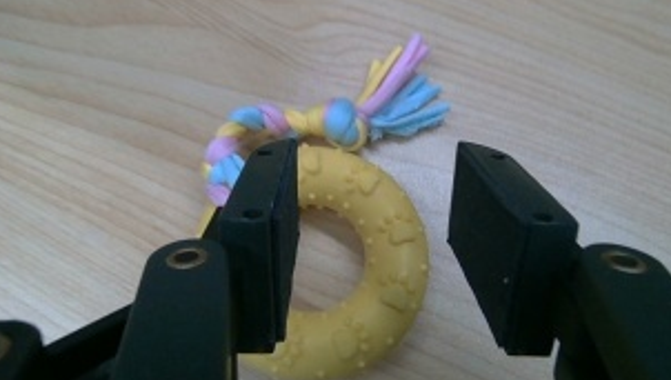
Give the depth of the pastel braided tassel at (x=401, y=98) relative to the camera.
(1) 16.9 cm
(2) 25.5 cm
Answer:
1
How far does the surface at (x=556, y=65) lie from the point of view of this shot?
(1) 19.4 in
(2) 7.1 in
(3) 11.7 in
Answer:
2
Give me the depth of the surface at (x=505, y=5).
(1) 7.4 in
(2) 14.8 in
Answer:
1
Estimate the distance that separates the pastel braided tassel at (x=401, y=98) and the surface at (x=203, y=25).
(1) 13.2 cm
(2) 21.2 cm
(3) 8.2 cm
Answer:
3
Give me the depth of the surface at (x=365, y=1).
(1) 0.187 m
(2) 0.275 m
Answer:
1
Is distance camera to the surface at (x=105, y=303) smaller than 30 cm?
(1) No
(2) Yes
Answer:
2
